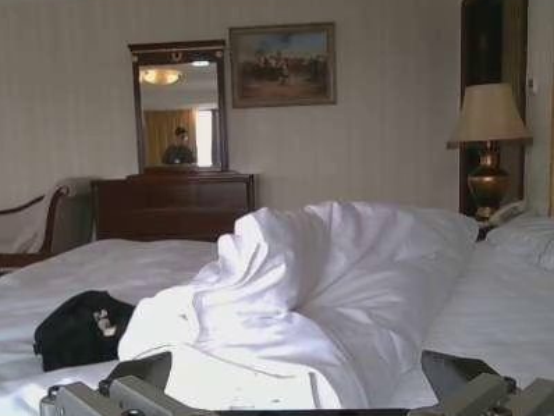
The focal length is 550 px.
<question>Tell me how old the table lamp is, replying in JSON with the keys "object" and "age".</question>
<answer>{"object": "table lamp", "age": "can't tell from the photo"}</answer>
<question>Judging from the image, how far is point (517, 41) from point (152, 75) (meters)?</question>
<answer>2.53 m</answer>
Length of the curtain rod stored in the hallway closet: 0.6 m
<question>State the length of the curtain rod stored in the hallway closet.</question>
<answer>The curtain rod is 0.6 m long.</answer>
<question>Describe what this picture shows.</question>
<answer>A bedroom is seen from behind a gripper, with rumpled white bedding and a black cap on a bed, and a mirror, a framed picture and a lamp beyond it.</answer>
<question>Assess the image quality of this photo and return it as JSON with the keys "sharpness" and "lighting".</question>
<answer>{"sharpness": "somewhat soft, with little fine detail", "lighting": "dim in the background, with bright patches on the white bedding"}</answer>
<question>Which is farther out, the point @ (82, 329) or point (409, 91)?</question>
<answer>point (409, 91)</answer>
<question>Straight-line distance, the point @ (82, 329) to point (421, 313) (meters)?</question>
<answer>0.63 m</answer>
